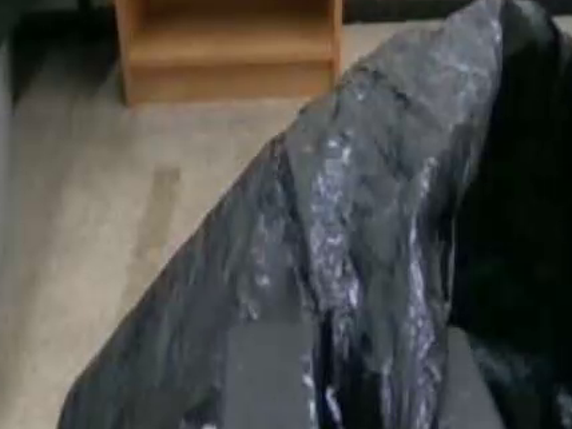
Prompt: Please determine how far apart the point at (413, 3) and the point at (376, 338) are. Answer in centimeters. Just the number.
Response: 147.6

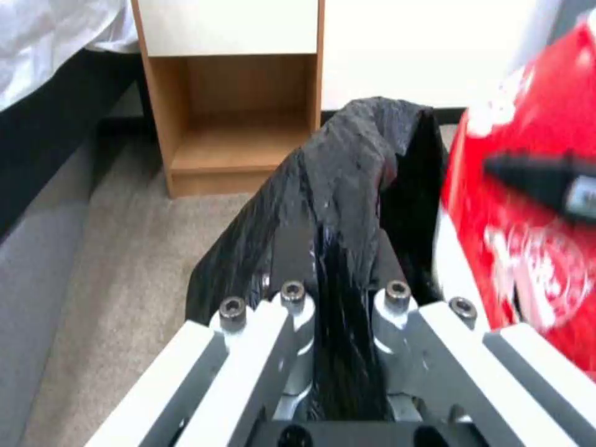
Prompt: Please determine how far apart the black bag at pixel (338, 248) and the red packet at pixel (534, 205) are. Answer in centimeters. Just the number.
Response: 9.6

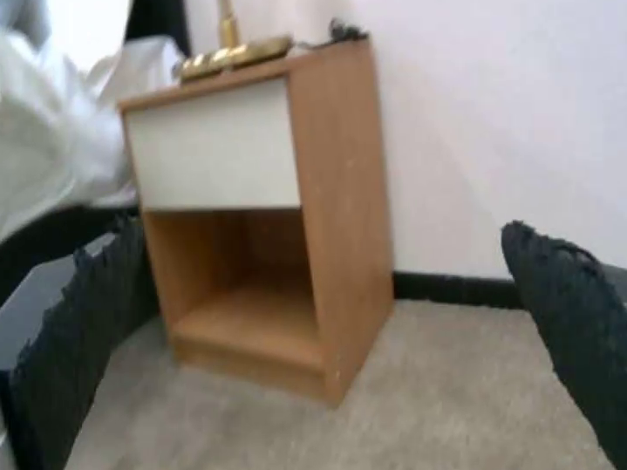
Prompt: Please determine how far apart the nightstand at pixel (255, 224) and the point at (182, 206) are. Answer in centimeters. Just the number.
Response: 35.3

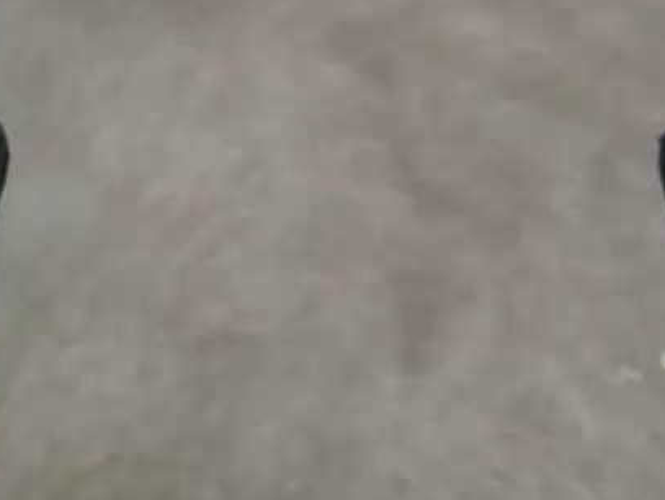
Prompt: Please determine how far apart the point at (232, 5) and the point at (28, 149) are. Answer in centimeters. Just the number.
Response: 19.5

